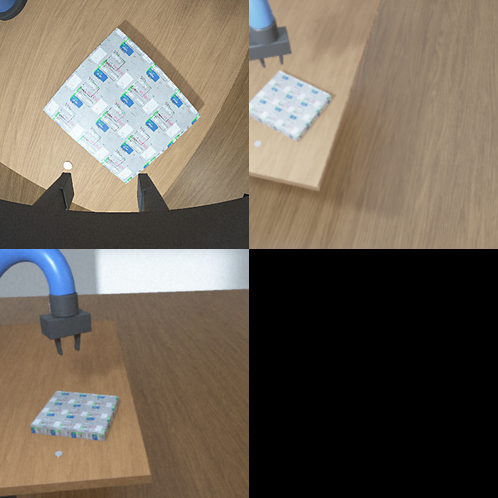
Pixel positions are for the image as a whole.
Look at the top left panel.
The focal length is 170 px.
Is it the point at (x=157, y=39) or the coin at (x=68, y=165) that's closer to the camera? point at (x=157, y=39)
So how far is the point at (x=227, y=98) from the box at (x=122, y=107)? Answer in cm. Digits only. 90
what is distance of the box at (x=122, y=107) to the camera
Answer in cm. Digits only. 28
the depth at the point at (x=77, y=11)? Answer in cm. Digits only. 26
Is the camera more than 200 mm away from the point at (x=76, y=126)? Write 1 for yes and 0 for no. 1
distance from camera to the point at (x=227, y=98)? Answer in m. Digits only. 0.92
